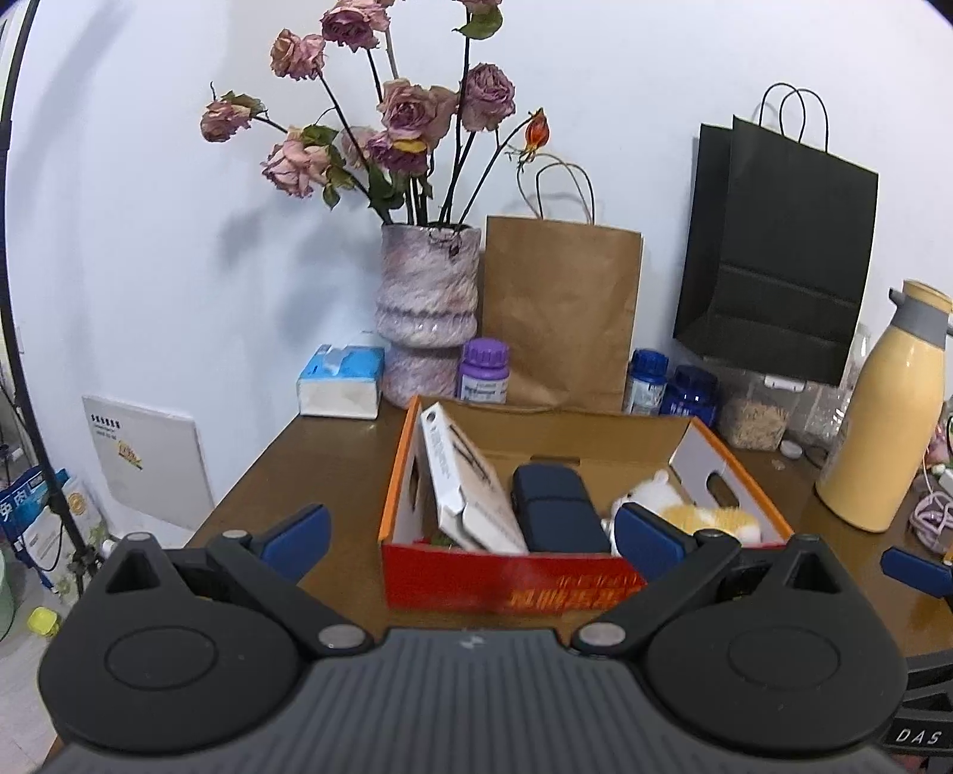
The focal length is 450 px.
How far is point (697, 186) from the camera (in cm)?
50.4
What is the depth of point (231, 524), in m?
0.347
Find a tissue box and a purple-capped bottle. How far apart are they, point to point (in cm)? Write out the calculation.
Tissue box: pixel (339, 383), depth ≈ 52.4 cm
Purple-capped bottle: pixel (484, 367), depth ≈ 53.6 cm
Offset in the image plane ≈ 17.8 cm
Depth offset = 53.6 - 52.4 = 1.2 cm
Total distance = sqrt(offset in the image plane^2 + depth offset^2) = sqrt(17.8^2 + 1.2^2) = 17.8 cm
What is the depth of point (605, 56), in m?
0.457
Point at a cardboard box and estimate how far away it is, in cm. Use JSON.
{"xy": [613, 450], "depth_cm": 49.5}
